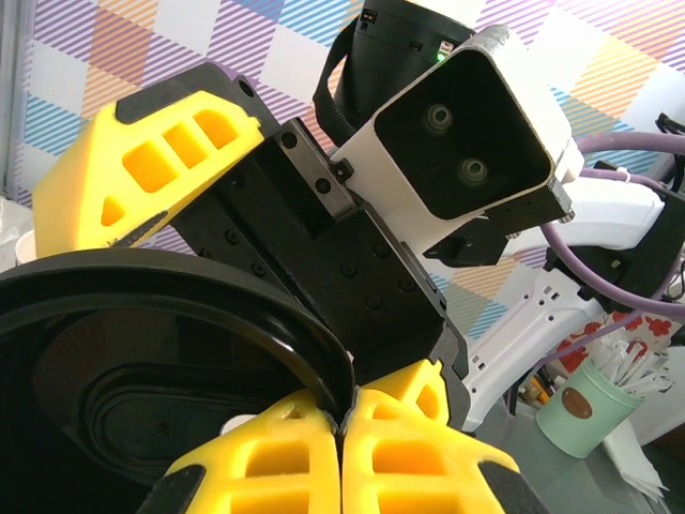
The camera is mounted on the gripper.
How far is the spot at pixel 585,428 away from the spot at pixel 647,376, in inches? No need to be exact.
5 in
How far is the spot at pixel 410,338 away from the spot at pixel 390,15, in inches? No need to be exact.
5 in
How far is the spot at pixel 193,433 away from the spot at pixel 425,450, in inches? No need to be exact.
2 in
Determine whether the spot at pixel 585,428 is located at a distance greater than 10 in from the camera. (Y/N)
Y
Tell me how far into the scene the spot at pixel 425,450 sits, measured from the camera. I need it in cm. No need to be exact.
7 cm
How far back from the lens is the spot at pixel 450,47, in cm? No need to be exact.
18 cm
